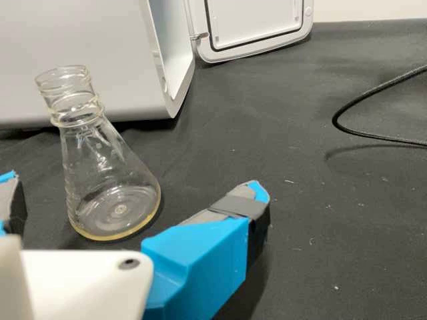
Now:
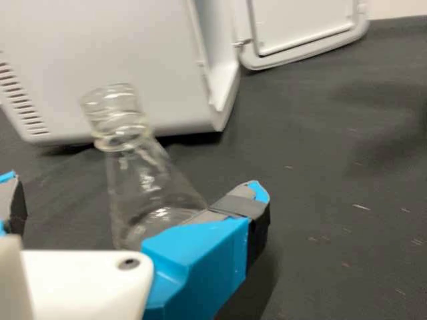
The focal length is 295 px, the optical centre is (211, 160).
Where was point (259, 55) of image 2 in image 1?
[214, 49]
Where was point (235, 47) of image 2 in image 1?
[191, 39]
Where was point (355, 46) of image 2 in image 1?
[301, 45]
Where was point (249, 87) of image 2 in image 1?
[202, 78]
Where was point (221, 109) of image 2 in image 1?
[175, 97]
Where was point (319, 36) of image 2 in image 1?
[269, 34]
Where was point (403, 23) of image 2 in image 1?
[343, 27]
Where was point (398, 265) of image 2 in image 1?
[312, 225]
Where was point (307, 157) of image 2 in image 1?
[250, 142]
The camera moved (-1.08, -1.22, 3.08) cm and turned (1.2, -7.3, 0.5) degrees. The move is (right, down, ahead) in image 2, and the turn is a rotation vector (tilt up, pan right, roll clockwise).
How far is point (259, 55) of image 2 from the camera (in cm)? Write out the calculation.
In image 1: (214, 49)
Lens distortion: small
Without the rotation = (214, 49) rotated by (-1.2, 7.3, -0.5) degrees = (251, 55)
Parallax in x = 251 − 259 = -8 px, too small to triangulate
Depth by eye ≈ 56.2 cm
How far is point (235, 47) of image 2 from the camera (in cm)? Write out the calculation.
In image 1: (191, 39)
Lens distortion: small
Without the rotation = (191, 39) rotated by (-1.2, 7.3, -0.5) degrees = (228, 46)
Parallax in x = 228 − 235 = -7 px, too small to triangulate
Depth by eye ≈ 53.7 cm
